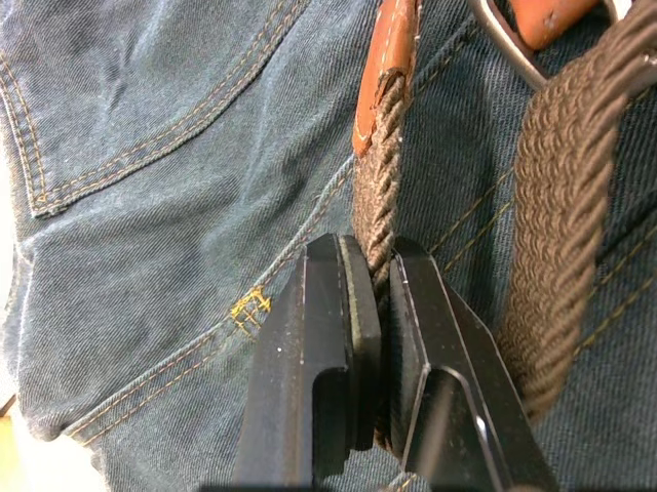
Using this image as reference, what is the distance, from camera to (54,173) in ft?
0.520

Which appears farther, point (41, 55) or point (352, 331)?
point (41, 55)

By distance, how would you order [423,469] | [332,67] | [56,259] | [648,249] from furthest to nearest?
[56,259]
[332,67]
[648,249]
[423,469]

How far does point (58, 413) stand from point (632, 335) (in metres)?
0.179

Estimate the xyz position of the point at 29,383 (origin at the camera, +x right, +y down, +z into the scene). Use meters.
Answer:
(-0.110, 0.051, 0.146)

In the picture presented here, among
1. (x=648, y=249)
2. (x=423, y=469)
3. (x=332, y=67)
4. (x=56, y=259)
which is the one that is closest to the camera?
(x=423, y=469)

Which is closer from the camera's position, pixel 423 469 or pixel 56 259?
pixel 423 469

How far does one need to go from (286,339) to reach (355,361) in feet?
0.037

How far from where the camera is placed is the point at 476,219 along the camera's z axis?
4.01 inches

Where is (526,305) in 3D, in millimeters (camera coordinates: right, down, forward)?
(37, 11, 75)

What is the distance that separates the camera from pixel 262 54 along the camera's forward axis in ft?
0.434

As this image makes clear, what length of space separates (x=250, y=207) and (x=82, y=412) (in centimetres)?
9.6

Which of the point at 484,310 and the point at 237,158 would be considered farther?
the point at 237,158

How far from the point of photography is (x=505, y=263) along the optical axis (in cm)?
9.7

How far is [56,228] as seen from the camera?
0.150 meters

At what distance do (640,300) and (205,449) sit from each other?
0.124 metres

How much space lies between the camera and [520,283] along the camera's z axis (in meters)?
0.078

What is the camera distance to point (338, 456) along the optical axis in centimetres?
6.2

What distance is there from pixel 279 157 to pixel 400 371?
78mm

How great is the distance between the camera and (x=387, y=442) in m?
0.069

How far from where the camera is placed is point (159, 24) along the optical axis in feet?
0.492

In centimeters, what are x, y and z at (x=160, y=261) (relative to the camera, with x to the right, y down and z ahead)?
(-5.8, 0.6, 14.1)

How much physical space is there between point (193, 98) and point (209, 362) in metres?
0.093
